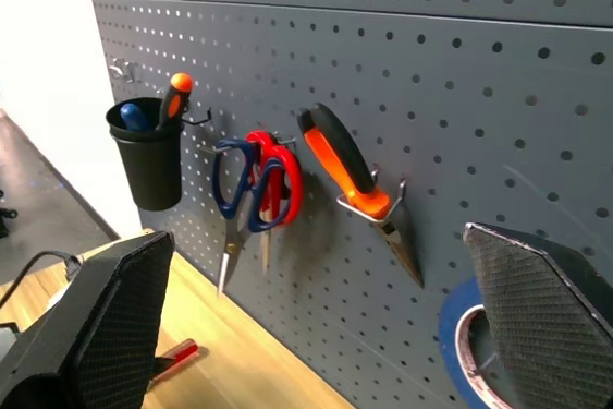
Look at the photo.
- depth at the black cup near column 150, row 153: 44cm
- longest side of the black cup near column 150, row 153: 13cm
